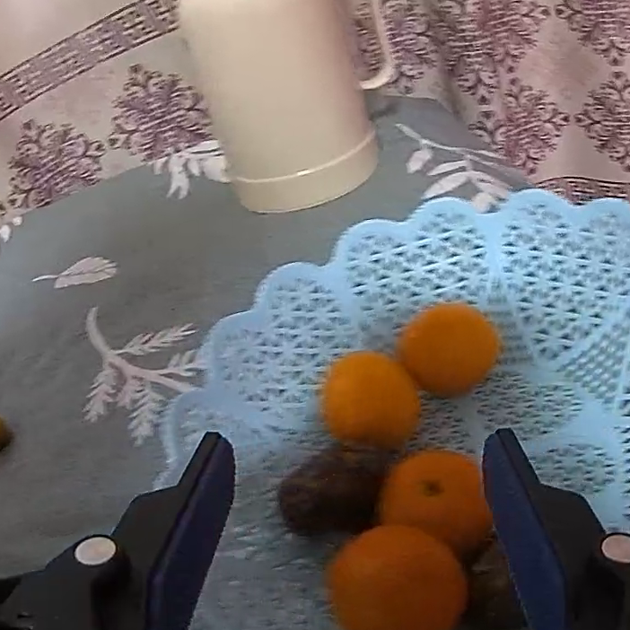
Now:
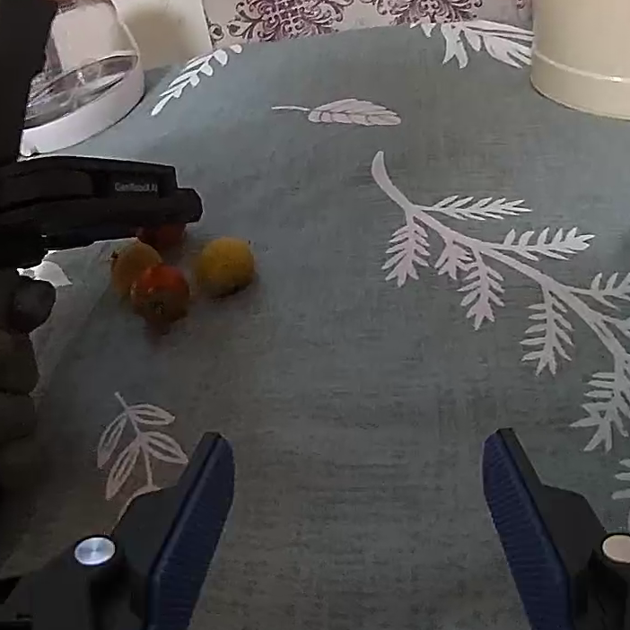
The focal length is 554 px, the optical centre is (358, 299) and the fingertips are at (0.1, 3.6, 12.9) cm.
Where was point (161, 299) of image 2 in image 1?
out of view
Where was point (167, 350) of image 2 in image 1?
out of view
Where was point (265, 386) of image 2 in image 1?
[8, 519]
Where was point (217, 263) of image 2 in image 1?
out of view
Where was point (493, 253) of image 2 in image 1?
[159, 378]
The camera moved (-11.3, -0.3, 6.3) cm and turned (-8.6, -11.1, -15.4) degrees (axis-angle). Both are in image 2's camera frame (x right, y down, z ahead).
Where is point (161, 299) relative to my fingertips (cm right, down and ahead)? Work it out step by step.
In image 1: out of view, so can't triangulate
Depth by eye: about 23.5 cm
Right of the camera: about -8.8 cm
Down from the camera: about 0.0 cm
From the fingertips = (right, down, depth) - fingertips = (-8.8, 0.0, 23.5) - (0.1, 3.6, 12.9) = (-8.9, -3.6, 10.6) cm
Between the fingers? no
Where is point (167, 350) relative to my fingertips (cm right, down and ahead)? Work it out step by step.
In image 1: out of view, so can't triangulate
Depth by eye: about 23.0 cm
Right of the camera: about -8.3 cm
Down from the camera: about 2.2 cm
From the fingertips = (right, down, depth) - fingertips = (-8.3, 2.2, 23.0) - (0.1, 3.6, 12.9) = (-8.4, -1.4, 10.1) cm
Between the fingers? no
